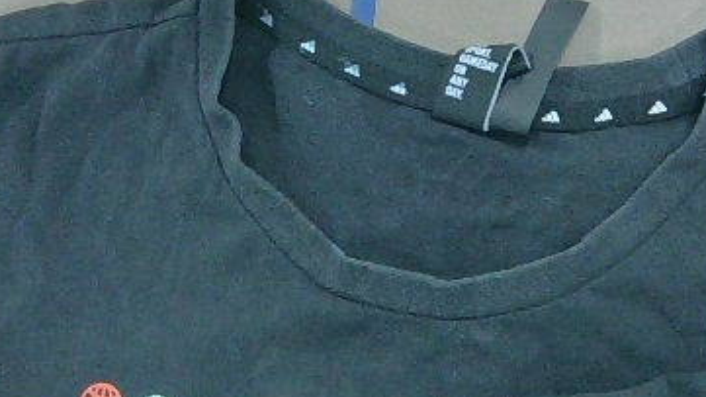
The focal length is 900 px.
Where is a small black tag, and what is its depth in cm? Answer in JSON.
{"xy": [480, 69], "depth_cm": 33.1}
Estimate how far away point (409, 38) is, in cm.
35.1
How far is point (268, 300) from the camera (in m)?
0.344
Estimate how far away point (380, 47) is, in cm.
34.7
